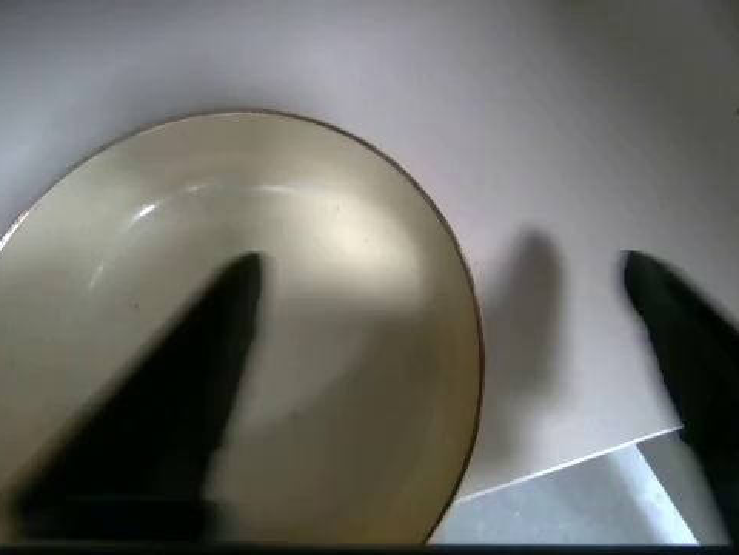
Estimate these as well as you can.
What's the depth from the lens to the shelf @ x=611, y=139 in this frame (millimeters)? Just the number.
170
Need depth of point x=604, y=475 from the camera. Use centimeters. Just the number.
46.8
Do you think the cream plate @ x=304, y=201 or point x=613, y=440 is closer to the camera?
point x=613, y=440
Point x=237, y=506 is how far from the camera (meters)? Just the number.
0.158
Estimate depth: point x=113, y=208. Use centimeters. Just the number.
18.1
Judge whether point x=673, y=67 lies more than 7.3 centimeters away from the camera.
yes
